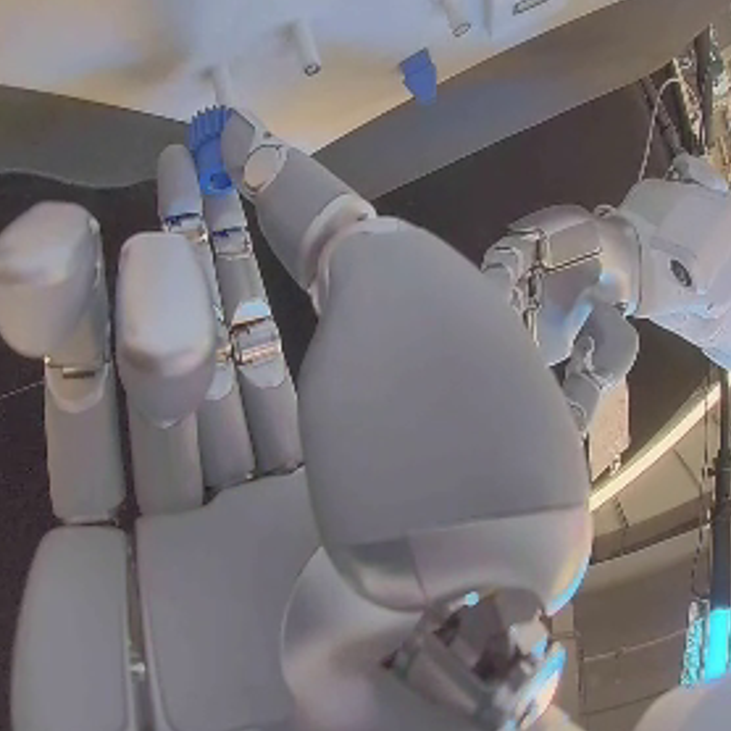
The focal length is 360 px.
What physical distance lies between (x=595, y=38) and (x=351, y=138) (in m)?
0.26

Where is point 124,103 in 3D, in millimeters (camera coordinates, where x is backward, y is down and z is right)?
(-123, -95, -114)

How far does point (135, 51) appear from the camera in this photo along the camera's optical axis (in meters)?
0.10

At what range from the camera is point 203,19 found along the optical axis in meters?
0.10

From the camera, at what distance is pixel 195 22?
98mm

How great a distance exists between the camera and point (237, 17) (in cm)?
10.6

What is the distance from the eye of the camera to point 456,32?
0.491 feet

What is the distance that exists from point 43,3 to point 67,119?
69mm

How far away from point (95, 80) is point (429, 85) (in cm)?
19.2

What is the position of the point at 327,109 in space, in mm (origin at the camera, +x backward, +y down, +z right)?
(-229, -148, -26)

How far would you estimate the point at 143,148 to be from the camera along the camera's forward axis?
6.58 inches

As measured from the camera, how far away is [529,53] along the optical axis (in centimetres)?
24.5

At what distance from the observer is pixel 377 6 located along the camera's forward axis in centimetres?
13.4

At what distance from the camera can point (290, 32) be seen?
13.1 centimetres

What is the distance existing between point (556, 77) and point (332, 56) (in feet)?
1.07

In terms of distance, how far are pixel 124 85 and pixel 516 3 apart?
212 millimetres

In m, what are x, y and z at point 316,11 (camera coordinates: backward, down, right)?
(-0.123, -0.125, -0.019)

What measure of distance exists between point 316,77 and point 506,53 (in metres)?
0.17
